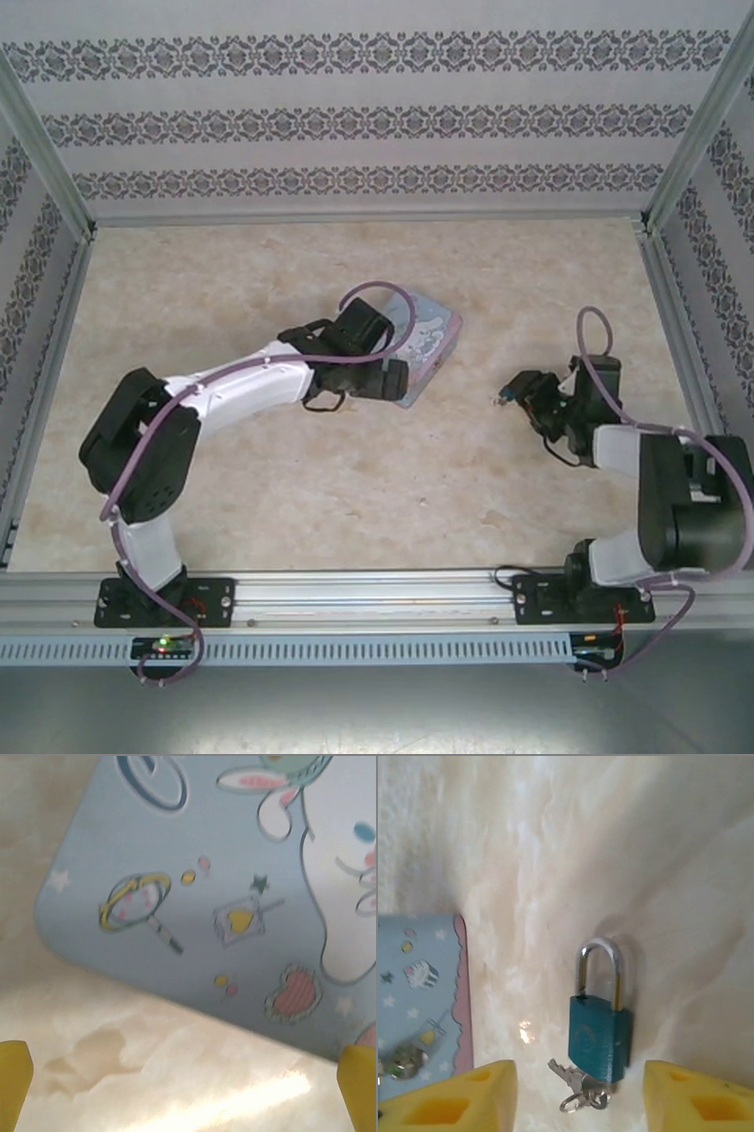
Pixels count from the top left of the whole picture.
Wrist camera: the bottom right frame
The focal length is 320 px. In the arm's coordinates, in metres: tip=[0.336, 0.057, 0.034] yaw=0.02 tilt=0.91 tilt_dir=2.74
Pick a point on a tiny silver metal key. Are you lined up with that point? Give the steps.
Tiny silver metal key: at (572, 1081)
Where the gripper would land if lowered straight down: (621, 1059)
Gap right in the picture: about -0.033 m
Gap up in the picture: about -0.023 m
Picture right, in the arm's axes = (cos(yaw), sin(yaw)) = (cos(0.02), sin(0.02)) = (1.000, 0.020)
Picture up, in the arm's axes = (-sin(yaw), cos(yaw)) = (-0.020, 1.000)
Move = gap right * picture right + gap up * picture up = -0.033 * (1.000, 0.020) + (-0.023) * (-0.020, 1.000) = (-0.033, -0.024) m
Target = tip + move = (0.336, 0.057) + (-0.033, -0.024) = (0.303, 0.033) m
Distance to move = sqrt((-0.033)^2 + (-0.024)^2) = 0.041 m
Lined up (within 0.02 m)? 0.041 >= 0.02, so no
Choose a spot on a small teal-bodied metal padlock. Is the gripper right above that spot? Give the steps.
Small teal-bodied metal padlock: at (599, 1038)
Where the gripper would land if lowered straight down: (621, 1059)
Gap right in the picture: about -0.008 m
Gap up in the picture: about 0.005 m
Picture right, in the arm's axes = (cos(yaw), sin(yaw)) = (cos(0.02), sin(0.02)) = (1.000, 0.020)
Picture up, in the arm's axes = (-sin(yaw), cos(yaw)) = (-0.020, 1.000)
Move = gap right * picture right + gap up * picture up = -0.008 * (1.000, 0.020) + 0.005 * (-0.020, 1.000) = (-0.008, 0.005) m
Target = tip + move = (0.336, 0.057) + (-0.008, 0.005) = (0.328, 0.062) m
Distance to move = sqrt((-0.008)^2 + 0.005^2) = 0.009 m
Lined up (within 0.02 m)? 0.009 < 0.02, so yes
